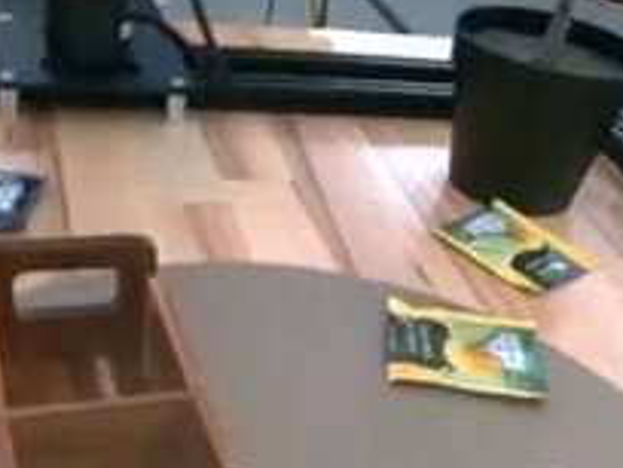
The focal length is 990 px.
How far away does the surface at (572, 65) sit from the point where this was shot?
a: 30 centimeters
b: 60 centimeters
Answer:
b
Which has more distance from the camera: the surface at (291, 304) or the surface at (270, 185)?
a: the surface at (270, 185)
b: the surface at (291, 304)
Answer:
a
What distance separates the surface at (93, 442) from the camera?
a: 34 centimeters
b: 20 centimeters
c: 56 centimeters
Answer:
a
At what distance from the camera does the surface at (621, 255) appear?
a: 111 centimeters
b: 60 centimeters
Answer:
b
does the surface at (429, 197) exceed 30 centimeters in distance from the camera
a: No
b: Yes
Answer:
b
How far does the camera sit from the surface at (609, 334)?
a: 15 centimeters
b: 8 centimeters
c: 28 centimeters
d: 52 centimeters
Answer:
d
